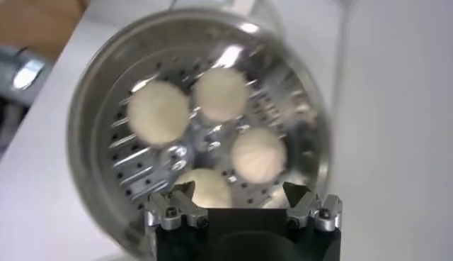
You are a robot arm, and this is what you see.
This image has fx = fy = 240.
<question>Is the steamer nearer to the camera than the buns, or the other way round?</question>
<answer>The steamer</answer>
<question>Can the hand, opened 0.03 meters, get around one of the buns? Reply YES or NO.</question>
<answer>NO</answer>
